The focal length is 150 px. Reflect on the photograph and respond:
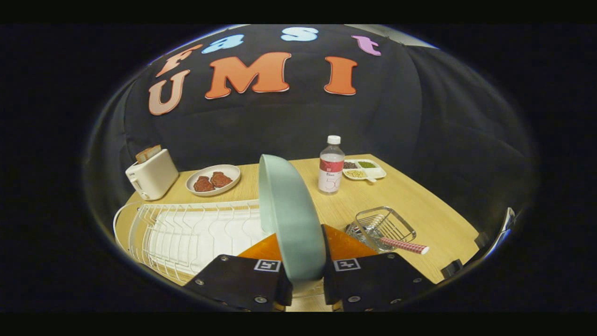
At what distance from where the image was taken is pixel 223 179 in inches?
17.67

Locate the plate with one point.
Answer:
[290, 215]

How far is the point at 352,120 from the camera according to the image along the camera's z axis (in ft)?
2.08

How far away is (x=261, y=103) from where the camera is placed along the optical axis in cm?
54.1

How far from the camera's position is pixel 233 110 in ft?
1.75

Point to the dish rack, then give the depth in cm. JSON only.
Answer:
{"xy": [186, 234], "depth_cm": 24.1}

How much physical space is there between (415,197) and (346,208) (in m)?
0.25

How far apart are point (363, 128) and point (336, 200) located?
470mm

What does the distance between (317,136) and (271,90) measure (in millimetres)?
296

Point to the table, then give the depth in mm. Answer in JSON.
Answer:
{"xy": [421, 206], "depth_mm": 327}

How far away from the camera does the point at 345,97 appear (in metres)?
0.58

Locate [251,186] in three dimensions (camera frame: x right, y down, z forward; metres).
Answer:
(-0.143, 0.064, 0.446)

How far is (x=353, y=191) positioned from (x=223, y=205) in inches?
13.74

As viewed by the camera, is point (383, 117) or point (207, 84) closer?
point (207, 84)

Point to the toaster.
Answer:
(151, 174)

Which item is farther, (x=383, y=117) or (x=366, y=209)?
(x=383, y=117)

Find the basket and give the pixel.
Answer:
[385, 226]

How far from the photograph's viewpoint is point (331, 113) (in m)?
0.61

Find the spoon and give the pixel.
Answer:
(402, 246)

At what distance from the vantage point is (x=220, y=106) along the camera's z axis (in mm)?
515

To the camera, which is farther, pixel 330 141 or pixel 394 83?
pixel 394 83

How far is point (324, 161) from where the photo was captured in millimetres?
367

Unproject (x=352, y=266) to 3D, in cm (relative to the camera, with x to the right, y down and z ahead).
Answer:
(2.8, 5.8, 6.1)
